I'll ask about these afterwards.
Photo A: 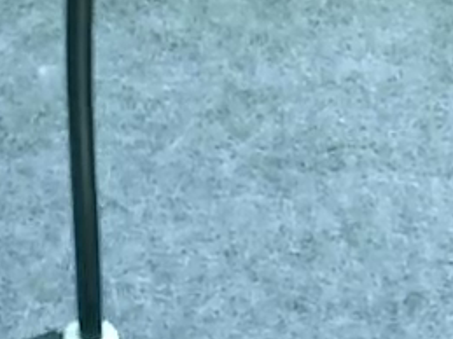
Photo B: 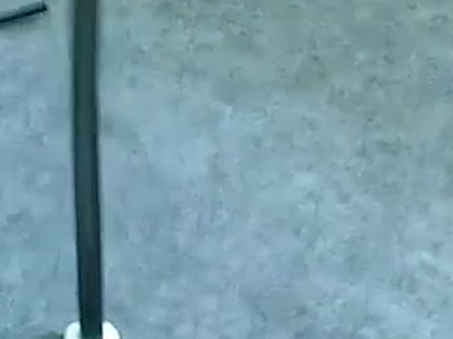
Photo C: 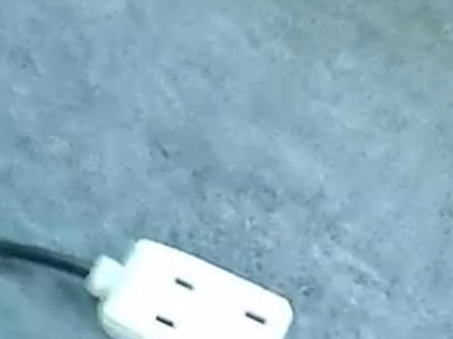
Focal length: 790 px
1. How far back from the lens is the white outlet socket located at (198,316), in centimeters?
21.5 centimeters
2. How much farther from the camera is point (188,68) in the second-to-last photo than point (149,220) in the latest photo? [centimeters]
5.1 centimeters
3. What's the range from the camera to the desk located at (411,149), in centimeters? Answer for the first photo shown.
22.7 centimeters
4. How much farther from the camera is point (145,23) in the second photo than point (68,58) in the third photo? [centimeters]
4.5 centimeters
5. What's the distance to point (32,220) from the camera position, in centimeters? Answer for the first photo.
19.3 centimeters
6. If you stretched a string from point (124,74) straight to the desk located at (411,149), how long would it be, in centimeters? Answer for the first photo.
8.3 centimeters
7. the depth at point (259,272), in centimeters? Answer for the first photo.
19.9 centimeters
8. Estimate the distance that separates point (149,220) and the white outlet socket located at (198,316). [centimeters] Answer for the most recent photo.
4.1 centimeters
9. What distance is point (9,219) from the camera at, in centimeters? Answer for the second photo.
26.3 centimeters
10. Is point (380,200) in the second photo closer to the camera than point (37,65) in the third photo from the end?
no
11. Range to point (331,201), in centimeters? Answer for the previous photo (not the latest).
26.5 centimeters
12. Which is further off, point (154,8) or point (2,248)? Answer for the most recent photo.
point (154,8)
